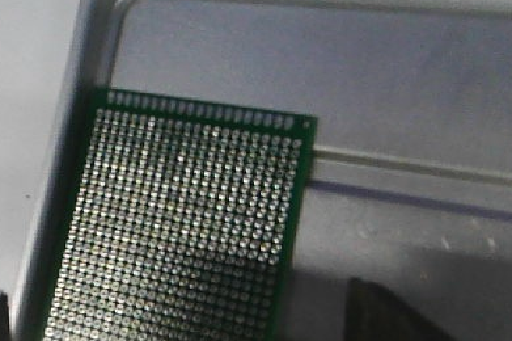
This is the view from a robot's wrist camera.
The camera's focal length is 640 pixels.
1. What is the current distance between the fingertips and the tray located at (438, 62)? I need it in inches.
Close to 3.4 in.
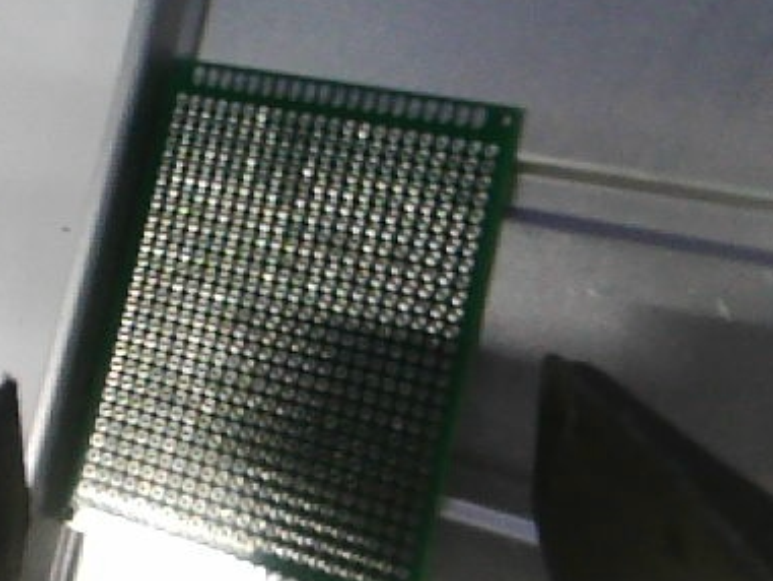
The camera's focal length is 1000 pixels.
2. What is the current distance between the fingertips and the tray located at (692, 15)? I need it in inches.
Close to 3.5 in.
